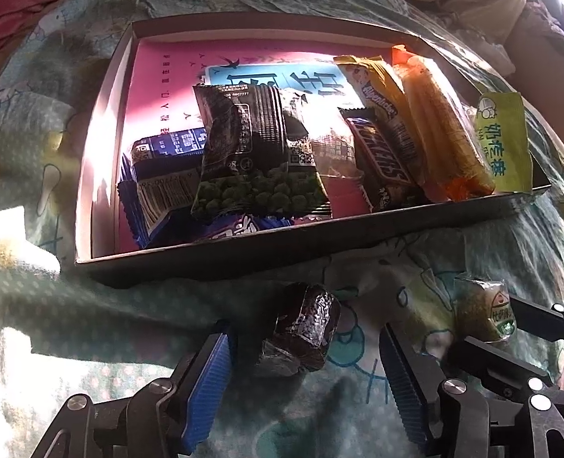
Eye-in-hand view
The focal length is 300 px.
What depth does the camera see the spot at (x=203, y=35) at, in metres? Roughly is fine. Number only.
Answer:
0.23
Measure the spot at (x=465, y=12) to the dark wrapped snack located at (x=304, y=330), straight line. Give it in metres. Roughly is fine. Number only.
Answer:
1.87
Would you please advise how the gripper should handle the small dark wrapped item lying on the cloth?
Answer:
Grip it gently around its sides.
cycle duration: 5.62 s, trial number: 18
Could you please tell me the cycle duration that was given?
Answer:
5.62 s
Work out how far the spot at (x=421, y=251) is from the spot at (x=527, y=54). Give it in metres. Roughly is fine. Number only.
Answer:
1.83
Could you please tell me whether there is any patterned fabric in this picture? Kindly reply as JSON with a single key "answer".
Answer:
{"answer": "yes"}
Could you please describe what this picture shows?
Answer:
A shallow open box of assorted packaged snacks sits on a patterned cloth, with small wrapped items in front of it and black and blue gripper parts in the foreground.
